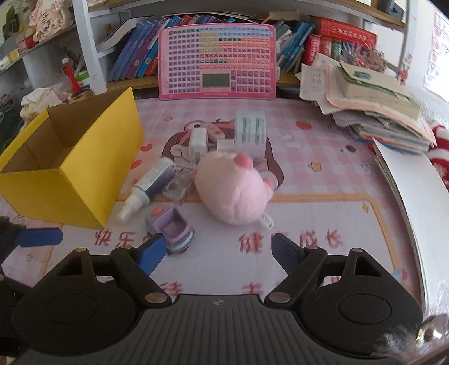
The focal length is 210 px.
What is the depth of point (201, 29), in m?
0.44
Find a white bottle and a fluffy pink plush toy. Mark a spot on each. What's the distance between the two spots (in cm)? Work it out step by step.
White bottle: pixel (151, 184), depth ≈ 27.9 cm
Fluffy pink plush toy: pixel (231, 188), depth ≈ 21.5 cm
Gap in the image plane ≈ 10.5 cm
Depth gap = 27.9 − 21.5 = 6.4 cm
Distance = √(gap in the image plane² + depth gap²) = √(10.5² + 6.4²) = 12.3 cm
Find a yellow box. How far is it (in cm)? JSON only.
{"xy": [64, 170], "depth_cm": 18.0}
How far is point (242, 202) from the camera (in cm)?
21.9
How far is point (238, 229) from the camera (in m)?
0.26
